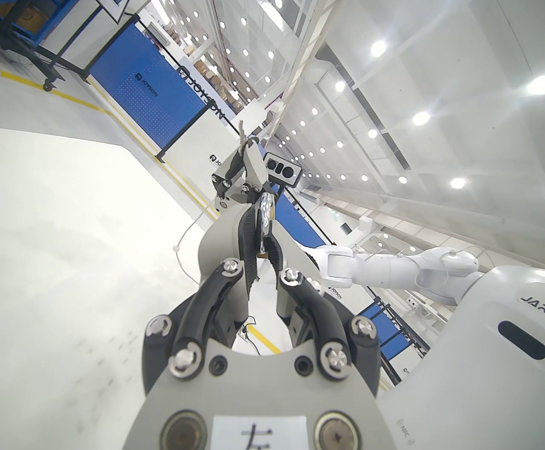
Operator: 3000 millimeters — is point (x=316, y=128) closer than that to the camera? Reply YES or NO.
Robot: NO
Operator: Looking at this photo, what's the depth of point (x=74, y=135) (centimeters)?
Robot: 162.4 centimeters
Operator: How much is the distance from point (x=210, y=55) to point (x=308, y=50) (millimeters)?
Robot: 3950 millimeters
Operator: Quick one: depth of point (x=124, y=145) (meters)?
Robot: 2.389 meters
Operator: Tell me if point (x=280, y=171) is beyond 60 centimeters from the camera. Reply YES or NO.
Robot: NO
